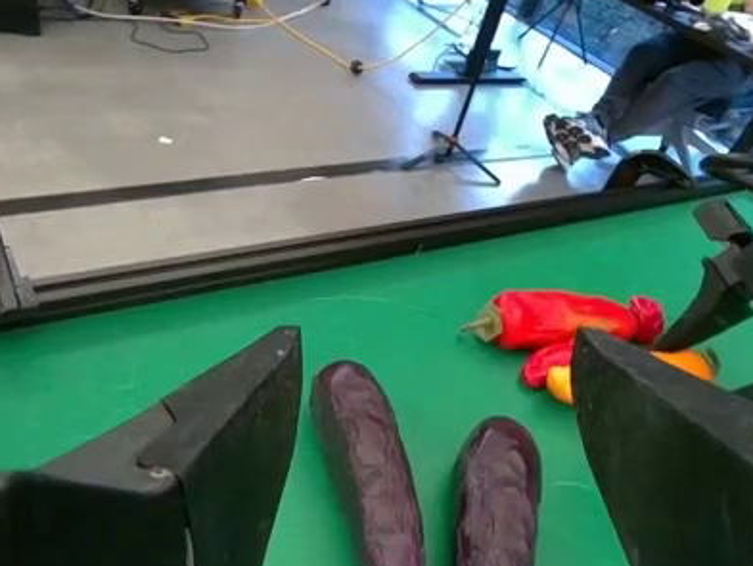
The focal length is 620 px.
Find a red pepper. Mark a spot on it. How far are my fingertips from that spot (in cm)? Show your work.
Where the fingertips would meet: at (425, 364), depth ≈ 11.0 cm
Red pepper: at (529, 319), depth ≈ 40.0 cm
Forward = object depth − fingertip depth = 40.0 − 11.0 = 29.0 cm
Right of the fingertips ≈ 9.4 cm
Down from the fingertips ≈ 2.2 cm
Total distance = √(forward² + right² + down²) = √(29.0² + 9.4² + 2.2²) = 30.6 cm
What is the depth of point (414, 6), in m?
3.44
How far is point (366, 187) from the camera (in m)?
1.96
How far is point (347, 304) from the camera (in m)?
0.41
